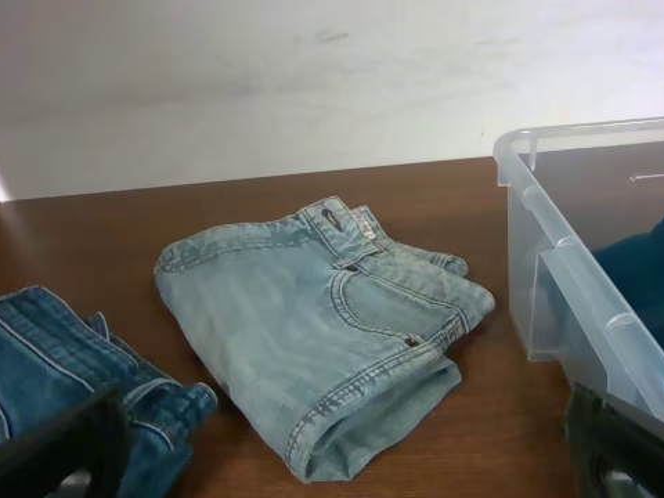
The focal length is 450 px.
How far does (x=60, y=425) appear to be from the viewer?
0.077 metres

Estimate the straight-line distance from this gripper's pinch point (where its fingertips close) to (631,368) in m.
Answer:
0.104

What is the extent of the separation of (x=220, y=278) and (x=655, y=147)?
326 millimetres

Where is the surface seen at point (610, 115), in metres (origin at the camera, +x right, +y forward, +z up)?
(0.357, 0.557, 0.171)

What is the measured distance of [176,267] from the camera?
0.372 m

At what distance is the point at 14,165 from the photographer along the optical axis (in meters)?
0.653

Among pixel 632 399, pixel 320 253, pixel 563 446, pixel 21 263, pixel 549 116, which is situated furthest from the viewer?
pixel 549 116

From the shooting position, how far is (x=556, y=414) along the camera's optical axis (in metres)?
0.271

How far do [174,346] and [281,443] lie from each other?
166 millimetres

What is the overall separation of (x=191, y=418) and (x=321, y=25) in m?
0.455

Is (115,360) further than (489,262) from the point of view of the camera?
No

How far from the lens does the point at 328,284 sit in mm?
358

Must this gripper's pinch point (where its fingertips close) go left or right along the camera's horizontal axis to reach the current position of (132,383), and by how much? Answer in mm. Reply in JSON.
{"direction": "left", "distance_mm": 123}

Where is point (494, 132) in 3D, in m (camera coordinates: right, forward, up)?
(0.214, 0.580, 0.153)

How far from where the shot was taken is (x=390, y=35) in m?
0.527

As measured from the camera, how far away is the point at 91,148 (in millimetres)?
631

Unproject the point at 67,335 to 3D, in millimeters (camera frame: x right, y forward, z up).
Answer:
(-179, 309, -59)

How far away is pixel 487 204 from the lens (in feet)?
1.618

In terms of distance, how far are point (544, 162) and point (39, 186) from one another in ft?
2.227

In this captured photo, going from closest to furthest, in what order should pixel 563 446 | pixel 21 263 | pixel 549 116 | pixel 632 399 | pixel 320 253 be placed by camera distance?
pixel 632 399, pixel 563 446, pixel 320 253, pixel 21 263, pixel 549 116

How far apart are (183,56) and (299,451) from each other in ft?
1.644

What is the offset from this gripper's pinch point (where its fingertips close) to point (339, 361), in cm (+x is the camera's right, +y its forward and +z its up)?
(0.2, 17.7, -3.4)

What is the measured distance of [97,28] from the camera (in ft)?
1.796

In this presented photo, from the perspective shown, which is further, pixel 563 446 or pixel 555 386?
pixel 555 386

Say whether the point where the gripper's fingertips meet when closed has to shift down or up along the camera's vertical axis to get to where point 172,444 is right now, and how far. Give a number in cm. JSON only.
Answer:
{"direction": "down", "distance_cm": 7.1}

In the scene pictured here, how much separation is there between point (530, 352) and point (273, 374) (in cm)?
17.8

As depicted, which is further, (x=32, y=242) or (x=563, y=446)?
(x=32, y=242)
